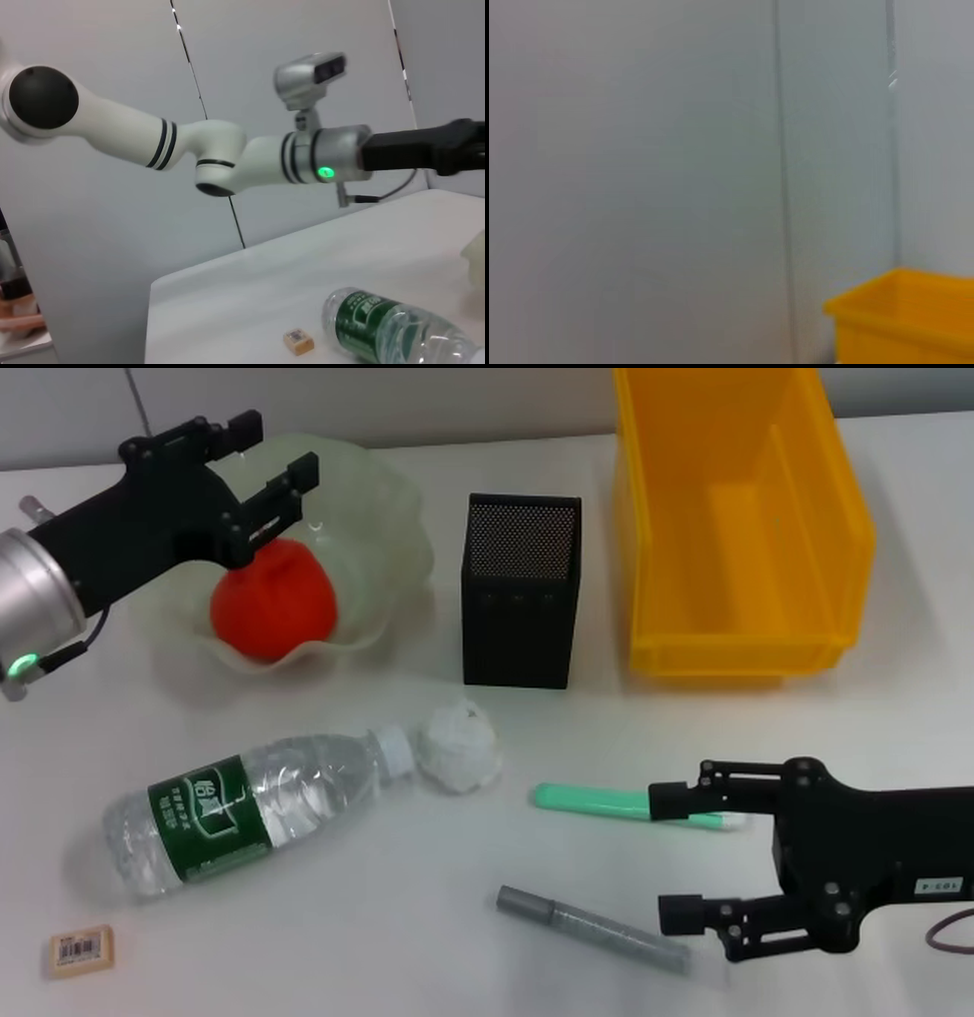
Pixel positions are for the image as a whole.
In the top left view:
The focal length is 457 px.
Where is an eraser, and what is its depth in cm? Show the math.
Pixel: (299, 342)
Opposite edges: (287, 347), (309, 336)
Size in the image = √((309 - 287)² + (347 - 336)²) = 25 px
Actual size ≈ 2.7 cm
Distance from the camera = focal length · actual size / size in the image = 457 · 2.7 / 25 = 49.4 cm
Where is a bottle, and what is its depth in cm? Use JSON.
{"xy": [394, 330], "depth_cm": 38.4}
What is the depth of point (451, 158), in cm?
43.1
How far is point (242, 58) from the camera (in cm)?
85.5
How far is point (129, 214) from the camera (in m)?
0.859
